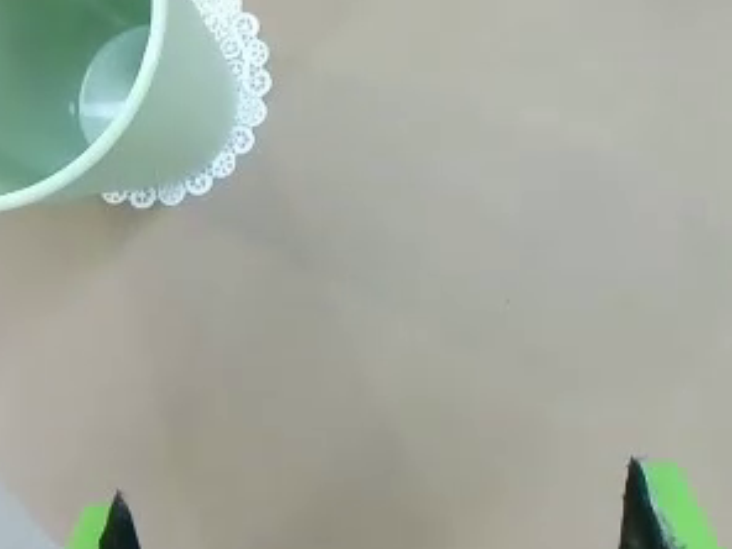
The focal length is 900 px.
For this image, determine the depth of the mint cup at (3, 16). Tell me briefly. -> Close to 25.4 cm.
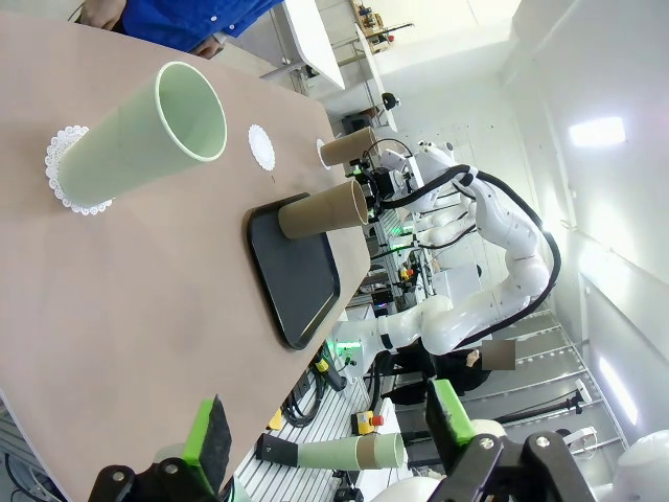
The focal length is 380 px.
For this image, determine the depth of the surface at (98, 386). Tell me briefly. -> Close to 29.3 cm.
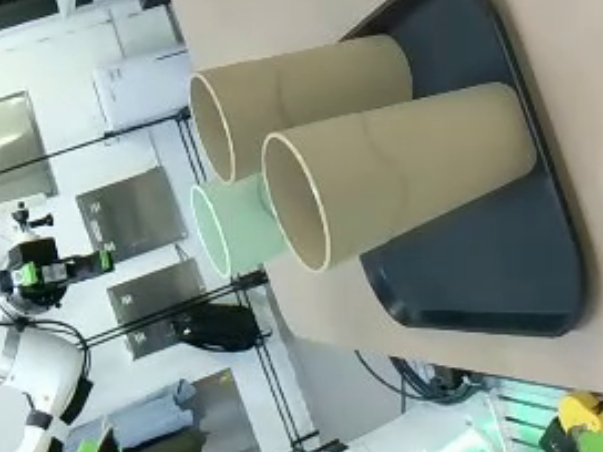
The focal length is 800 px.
For this image, determine the depth of the mint cup at (238, 229). Tell me briefly. -> Close to 66.6 cm.
